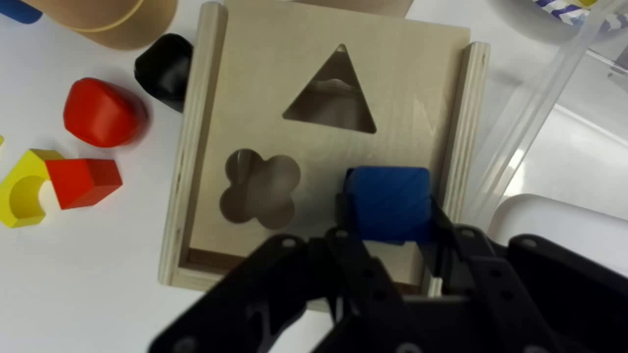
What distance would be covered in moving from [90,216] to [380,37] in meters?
0.289

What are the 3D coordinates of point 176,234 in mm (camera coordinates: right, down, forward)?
(-67, 28, 173)

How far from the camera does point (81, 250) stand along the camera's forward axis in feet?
1.045

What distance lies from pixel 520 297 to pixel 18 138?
0.393 meters

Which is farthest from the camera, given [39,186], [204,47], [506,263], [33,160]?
[39,186]

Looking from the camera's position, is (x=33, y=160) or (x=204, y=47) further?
(x=33, y=160)

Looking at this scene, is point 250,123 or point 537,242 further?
point 250,123

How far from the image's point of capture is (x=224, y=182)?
182 millimetres

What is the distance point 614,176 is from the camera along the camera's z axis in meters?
0.310

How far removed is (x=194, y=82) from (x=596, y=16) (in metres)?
0.228

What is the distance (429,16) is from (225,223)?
0.249m

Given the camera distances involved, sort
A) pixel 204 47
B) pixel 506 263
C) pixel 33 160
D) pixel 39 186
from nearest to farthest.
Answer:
pixel 506 263 → pixel 204 47 → pixel 33 160 → pixel 39 186

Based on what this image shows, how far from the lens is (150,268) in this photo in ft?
1.042

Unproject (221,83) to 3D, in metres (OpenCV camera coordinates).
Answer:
(-0.048, -0.047, 0.179)

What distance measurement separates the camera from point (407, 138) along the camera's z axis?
181 millimetres

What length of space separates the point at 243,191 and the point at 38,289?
10.57 inches

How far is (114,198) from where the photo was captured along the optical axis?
31.6 centimetres

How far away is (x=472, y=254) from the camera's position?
0.111 meters

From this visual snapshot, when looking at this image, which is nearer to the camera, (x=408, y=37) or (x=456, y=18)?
(x=408, y=37)

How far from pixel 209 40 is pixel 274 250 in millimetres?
111

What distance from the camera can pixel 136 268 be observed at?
318 mm

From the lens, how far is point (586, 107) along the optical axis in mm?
308

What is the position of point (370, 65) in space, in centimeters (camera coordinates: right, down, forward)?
(2.7, -5.6, 18.0)
